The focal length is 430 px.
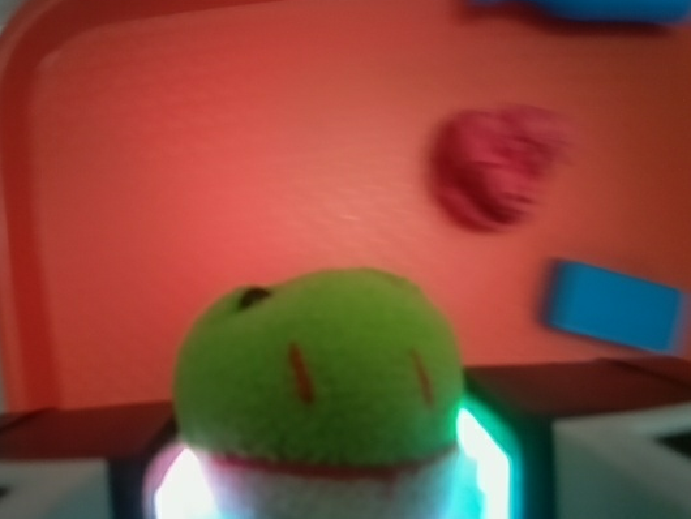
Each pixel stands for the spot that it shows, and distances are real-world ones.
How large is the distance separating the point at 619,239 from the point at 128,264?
222 millimetres

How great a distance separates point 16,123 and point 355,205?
0.151 meters

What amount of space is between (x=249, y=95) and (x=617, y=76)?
17.0 centimetres

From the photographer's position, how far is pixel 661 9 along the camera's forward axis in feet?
0.608

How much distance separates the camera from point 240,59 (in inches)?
7.29

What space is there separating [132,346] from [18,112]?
113 mm

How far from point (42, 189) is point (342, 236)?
0.133 metres

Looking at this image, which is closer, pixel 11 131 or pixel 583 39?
pixel 11 131

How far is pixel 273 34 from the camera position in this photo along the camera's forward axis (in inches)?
7.33

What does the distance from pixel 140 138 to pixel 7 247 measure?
72 millimetres

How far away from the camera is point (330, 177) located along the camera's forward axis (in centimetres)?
18.8

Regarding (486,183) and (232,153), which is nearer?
(486,183)

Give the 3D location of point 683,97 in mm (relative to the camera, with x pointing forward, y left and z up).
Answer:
(201, -165, 79)

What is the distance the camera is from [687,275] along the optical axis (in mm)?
201

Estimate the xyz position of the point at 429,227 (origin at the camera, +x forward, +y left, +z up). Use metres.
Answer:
(0.191, -0.037, 0.014)

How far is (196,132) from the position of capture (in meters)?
0.184

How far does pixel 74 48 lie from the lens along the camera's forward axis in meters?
0.180

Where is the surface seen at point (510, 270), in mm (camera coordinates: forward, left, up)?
(194, -74, -5)

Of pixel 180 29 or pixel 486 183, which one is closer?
pixel 486 183

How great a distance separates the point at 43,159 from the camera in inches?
7.03

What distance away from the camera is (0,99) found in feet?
0.547
